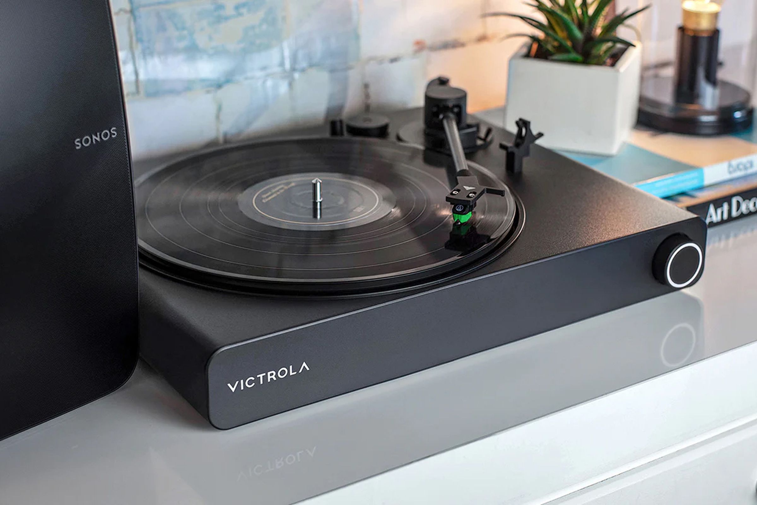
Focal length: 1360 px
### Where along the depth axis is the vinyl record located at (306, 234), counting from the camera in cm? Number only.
98.9

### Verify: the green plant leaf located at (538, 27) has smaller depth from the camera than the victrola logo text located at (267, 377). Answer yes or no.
no

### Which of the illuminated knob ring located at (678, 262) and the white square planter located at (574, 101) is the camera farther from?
white square planter

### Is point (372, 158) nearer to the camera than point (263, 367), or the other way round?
point (263, 367)

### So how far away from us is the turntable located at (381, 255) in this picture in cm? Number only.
95.5

